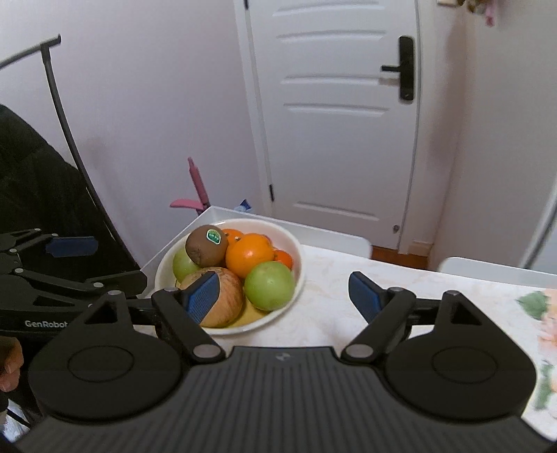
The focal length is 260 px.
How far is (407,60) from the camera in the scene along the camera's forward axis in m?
0.818

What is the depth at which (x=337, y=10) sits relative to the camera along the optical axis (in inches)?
32.50

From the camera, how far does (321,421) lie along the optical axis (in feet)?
0.117

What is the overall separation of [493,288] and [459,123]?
0.896m

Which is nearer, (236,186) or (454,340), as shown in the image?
(454,340)

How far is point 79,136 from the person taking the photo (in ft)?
1.795

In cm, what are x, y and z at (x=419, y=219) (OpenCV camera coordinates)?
(71.4, 2.6, 121.6)

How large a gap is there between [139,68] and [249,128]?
0.722 m

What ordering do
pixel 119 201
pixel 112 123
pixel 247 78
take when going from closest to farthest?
pixel 112 123 → pixel 119 201 → pixel 247 78

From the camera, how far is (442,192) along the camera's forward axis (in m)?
1.071

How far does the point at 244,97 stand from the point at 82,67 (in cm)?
84.5

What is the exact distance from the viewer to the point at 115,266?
0.580m

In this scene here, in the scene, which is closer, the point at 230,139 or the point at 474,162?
the point at 474,162

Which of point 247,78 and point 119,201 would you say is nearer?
point 119,201

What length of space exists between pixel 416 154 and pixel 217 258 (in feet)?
3.479

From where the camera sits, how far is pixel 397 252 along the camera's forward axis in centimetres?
137.7

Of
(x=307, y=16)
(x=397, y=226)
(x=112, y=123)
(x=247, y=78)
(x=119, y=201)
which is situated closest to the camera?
(x=112, y=123)

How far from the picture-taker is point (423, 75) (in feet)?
2.716

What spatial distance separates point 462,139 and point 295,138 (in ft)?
2.630

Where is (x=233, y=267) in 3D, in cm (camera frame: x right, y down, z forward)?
(-5.6, 6.2, 29.6)

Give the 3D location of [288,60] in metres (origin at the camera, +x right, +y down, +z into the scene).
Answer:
(0.031, -0.716, 1.053)

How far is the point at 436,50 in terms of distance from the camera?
0.743 meters

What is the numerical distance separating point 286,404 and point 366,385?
0.058 ft
